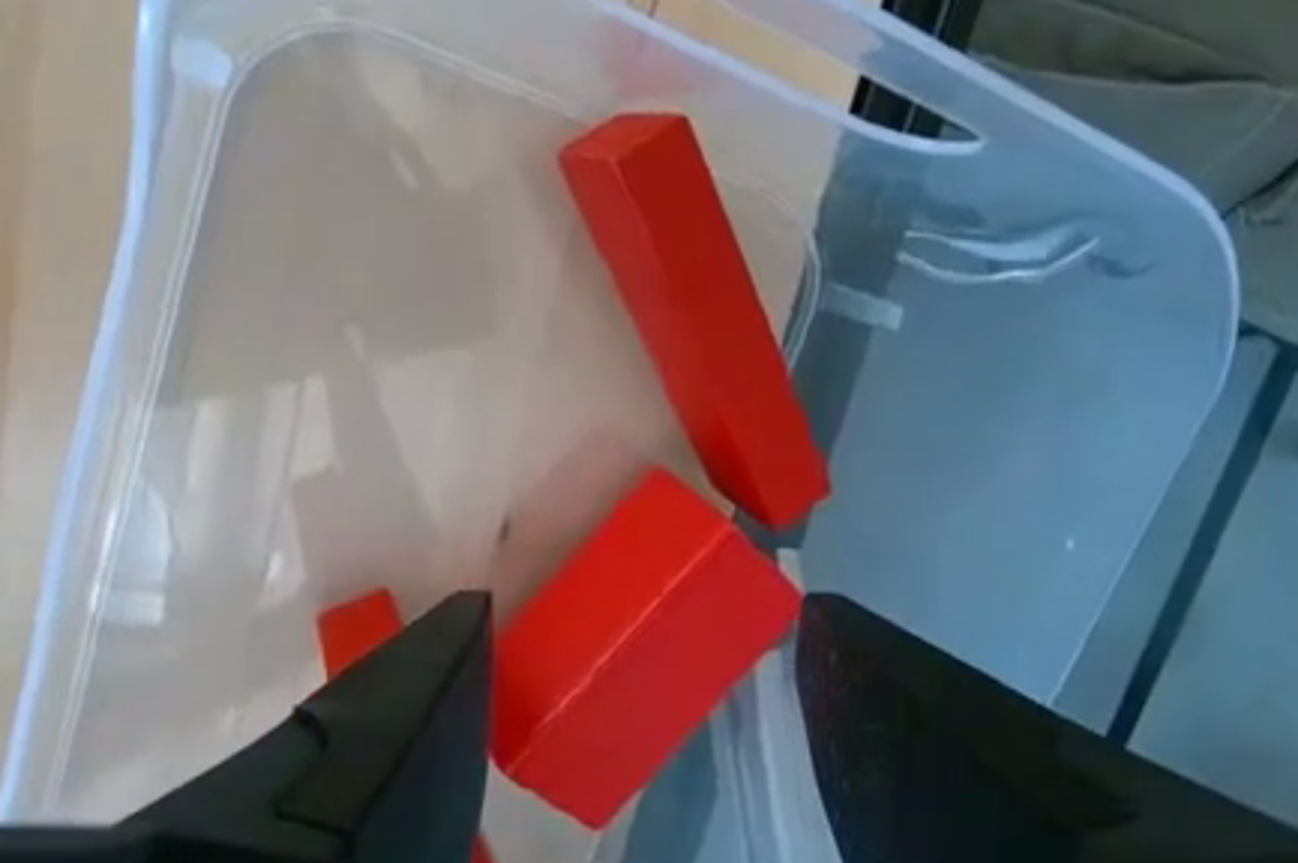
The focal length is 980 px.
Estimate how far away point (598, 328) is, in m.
0.186
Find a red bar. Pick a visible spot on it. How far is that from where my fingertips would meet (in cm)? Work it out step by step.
Where the fingertips would meet: at (663, 643), depth: about 11.0 cm
Red bar: at (637, 169), depth: about 15.0 cm
Ahead = object depth - fingertip depth = 15.0 - 11.0 = 4.0 cm
Right of the fingertips: about 0.0 cm
Down from the fingertips: about -6.6 cm
Straight-line distance = sqrt(ahead^2 + right^2 + down^2) = sqrt(4.0^2 + 0.0^2 + (-6.6)^2) = 7.7 cm
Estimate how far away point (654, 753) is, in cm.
18.4
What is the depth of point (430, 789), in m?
0.073
